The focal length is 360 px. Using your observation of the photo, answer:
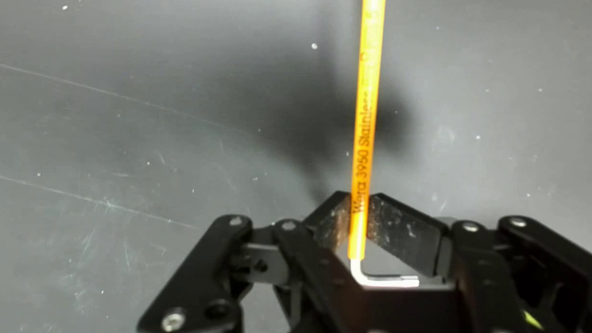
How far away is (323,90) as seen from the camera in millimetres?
184

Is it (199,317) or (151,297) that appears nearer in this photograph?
(199,317)

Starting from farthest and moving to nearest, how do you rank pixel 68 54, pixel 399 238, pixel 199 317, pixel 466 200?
pixel 466 200, pixel 68 54, pixel 399 238, pixel 199 317

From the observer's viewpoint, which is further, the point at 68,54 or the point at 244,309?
the point at 68,54

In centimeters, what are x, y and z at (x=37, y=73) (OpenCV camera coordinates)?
(-13.3, -4.8, 18.3)

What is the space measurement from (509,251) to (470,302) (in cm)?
4.3

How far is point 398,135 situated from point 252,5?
0.326 ft

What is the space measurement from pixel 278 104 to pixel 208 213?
0.079 meters

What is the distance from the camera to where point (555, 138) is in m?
0.191

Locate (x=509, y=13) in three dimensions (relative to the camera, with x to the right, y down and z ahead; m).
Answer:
(0.101, -0.072, 0.168)

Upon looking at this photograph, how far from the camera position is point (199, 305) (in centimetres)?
8.7

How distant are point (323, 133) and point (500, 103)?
9.3cm

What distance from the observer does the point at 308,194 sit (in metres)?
0.207

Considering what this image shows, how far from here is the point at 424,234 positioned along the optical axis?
4.83 inches

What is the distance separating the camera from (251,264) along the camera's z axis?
103 mm

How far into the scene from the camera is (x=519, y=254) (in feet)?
0.362

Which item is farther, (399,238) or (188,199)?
(188,199)

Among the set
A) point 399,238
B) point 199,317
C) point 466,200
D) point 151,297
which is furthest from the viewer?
point 151,297

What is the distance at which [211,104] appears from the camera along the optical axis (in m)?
0.188

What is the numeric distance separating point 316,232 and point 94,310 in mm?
202

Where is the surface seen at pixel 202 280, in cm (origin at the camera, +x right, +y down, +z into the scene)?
(-2.5, 3.1, 9.5)

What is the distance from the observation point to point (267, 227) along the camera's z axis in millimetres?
123

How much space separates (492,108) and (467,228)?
9.4 cm
